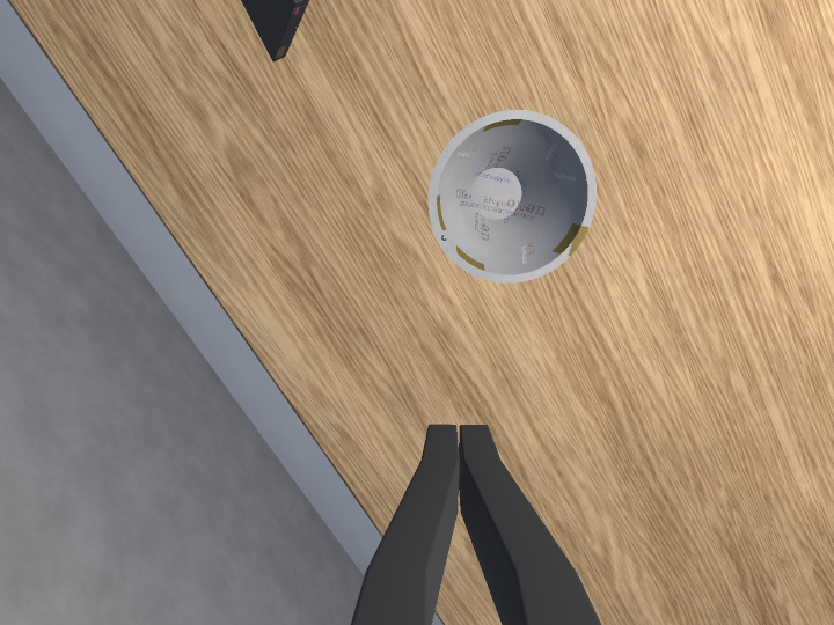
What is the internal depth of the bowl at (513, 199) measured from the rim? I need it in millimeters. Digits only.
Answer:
40
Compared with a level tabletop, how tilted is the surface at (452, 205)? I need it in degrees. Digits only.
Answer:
58
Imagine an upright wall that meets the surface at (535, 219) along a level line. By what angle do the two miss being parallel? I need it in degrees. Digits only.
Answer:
34
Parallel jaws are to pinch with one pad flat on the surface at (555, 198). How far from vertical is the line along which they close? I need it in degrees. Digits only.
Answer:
57
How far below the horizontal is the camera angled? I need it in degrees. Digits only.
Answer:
74
